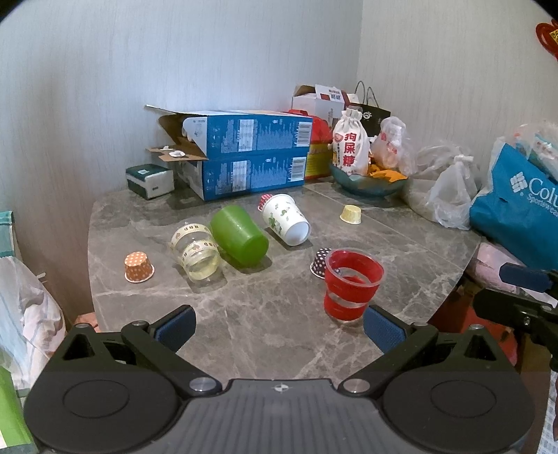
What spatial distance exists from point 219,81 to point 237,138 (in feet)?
1.021

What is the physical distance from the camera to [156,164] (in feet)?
2.098

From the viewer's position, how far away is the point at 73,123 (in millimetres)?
461

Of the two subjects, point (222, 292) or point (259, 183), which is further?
point (259, 183)

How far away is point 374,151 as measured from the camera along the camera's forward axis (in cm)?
68.4

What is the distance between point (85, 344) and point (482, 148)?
1.073m

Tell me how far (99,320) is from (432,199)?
0.728m

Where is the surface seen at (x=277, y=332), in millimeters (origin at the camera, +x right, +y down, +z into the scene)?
(-1, 96, 287)

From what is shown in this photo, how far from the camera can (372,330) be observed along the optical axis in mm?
123

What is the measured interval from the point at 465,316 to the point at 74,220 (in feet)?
3.711

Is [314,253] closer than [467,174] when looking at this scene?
Yes

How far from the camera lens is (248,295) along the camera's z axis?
33.7 centimetres

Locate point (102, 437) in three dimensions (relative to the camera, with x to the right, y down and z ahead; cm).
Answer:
(-3.6, 3.9, 3.3)

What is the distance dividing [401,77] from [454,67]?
24.6 cm

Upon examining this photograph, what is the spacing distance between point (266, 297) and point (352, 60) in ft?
3.693

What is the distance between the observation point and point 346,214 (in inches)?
21.16

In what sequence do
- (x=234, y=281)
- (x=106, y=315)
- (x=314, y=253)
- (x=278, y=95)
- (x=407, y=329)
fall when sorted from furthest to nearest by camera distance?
(x=278, y=95)
(x=314, y=253)
(x=234, y=281)
(x=106, y=315)
(x=407, y=329)

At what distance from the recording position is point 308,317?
12.18 inches

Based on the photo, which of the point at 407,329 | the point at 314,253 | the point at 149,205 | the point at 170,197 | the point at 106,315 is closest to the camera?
the point at 407,329

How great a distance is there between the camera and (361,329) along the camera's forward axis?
0.972 ft

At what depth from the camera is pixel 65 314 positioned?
0.650 meters

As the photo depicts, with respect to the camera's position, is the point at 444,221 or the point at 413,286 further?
the point at 444,221

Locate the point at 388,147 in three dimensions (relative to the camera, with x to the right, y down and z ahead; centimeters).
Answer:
(29.4, -27.0, 61.9)
